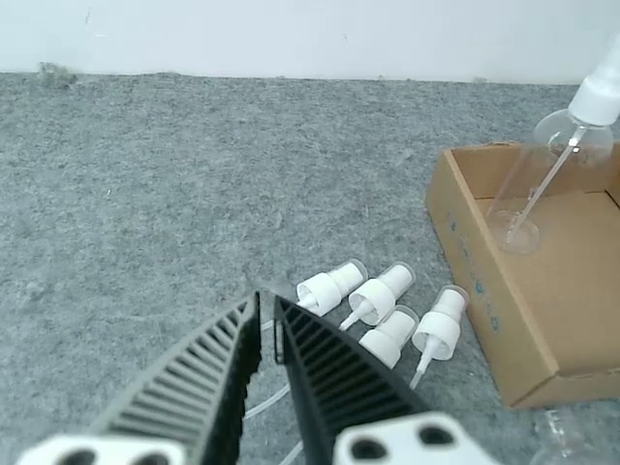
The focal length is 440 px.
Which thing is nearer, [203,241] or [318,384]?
[318,384]

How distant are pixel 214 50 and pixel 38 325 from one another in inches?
14.30

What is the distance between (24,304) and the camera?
0.314 meters

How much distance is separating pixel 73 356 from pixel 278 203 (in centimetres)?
19.2

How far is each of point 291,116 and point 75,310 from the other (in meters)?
0.275

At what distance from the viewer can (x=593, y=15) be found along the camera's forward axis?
1.603 feet

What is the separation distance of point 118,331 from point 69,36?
38.6cm

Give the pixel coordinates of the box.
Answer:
[484, 292]

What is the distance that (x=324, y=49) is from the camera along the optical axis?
0.522m

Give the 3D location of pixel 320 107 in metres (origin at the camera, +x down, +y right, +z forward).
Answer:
(-0.141, 0.012, 0.471)

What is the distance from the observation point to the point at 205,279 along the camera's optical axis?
0.328 meters

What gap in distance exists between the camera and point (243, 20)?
1.625 ft

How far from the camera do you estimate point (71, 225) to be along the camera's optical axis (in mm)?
358

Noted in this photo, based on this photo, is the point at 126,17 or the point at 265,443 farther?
the point at 126,17

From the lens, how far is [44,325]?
0.304m

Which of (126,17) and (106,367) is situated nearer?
(106,367)

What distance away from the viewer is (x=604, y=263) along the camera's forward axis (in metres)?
0.349

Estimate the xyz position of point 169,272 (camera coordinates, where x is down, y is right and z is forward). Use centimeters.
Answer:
(2.6, -10.6, 33.0)
